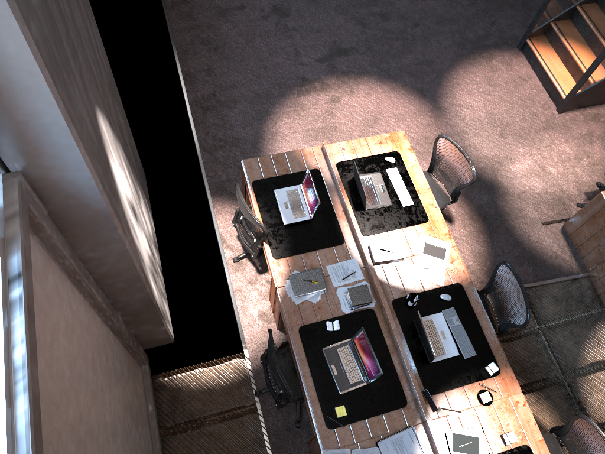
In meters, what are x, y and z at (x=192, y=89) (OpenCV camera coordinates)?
(-1.34, -1.68, 6.41)

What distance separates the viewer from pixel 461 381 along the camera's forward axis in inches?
170

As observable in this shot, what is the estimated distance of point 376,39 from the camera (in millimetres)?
7093

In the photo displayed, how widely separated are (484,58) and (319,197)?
3.72 meters

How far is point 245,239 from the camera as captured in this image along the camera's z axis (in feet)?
16.6

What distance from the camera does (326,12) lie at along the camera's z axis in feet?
23.8

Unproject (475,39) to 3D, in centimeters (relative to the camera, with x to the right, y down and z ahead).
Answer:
(240, -260, 727)

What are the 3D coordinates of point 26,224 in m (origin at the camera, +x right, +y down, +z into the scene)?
(-1.12, -0.01, 2.12)

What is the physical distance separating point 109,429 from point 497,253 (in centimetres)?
432

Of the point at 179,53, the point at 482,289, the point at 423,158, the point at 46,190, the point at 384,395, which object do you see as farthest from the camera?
the point at 179,53

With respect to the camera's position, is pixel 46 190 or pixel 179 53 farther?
pixel 179 53

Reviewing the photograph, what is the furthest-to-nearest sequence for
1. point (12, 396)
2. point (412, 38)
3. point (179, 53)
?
point (412, 38), point (179, 53), point (12, 396)

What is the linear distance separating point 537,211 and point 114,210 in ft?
16.2

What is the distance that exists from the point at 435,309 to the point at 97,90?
3.18m

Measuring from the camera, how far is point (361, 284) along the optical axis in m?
4.63

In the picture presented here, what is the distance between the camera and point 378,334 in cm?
442

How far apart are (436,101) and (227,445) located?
4.71 m

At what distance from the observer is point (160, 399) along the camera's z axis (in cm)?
474

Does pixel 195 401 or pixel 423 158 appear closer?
pixel 195 401

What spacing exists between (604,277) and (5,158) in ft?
18.3

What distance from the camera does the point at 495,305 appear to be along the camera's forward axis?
4.84 metres

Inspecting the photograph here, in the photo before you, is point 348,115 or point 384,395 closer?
point 384,395

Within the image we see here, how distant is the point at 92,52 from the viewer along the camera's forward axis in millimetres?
3236
